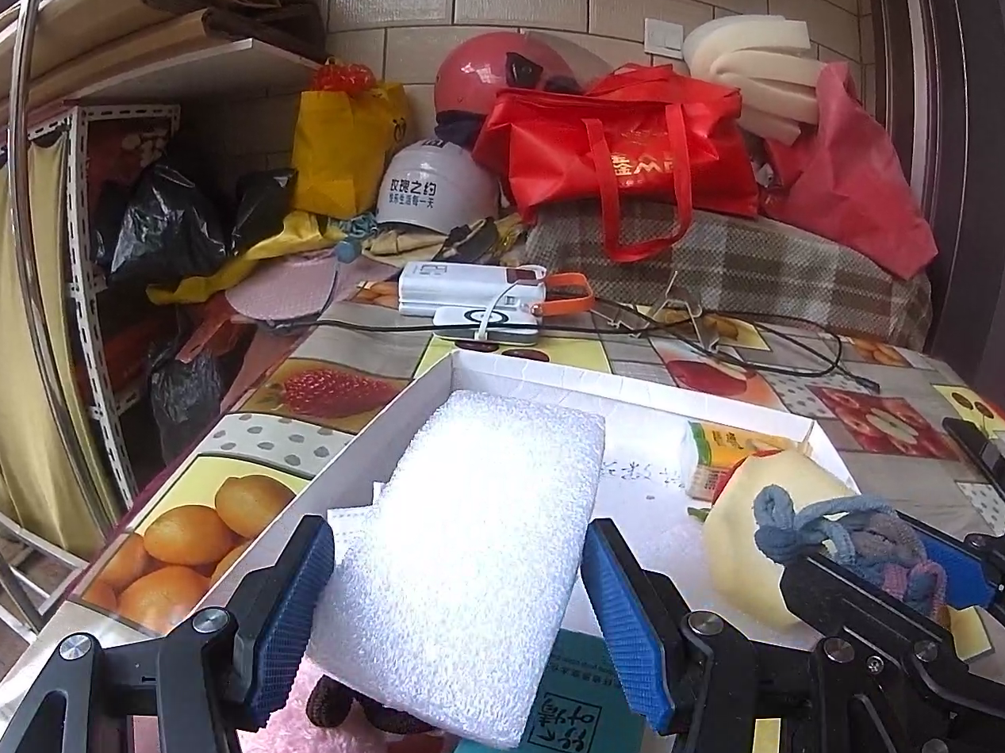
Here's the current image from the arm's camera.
[request] Does the white foam block stretch wider than 10 centimetres? Reply YES or NO.
[reply] NO.
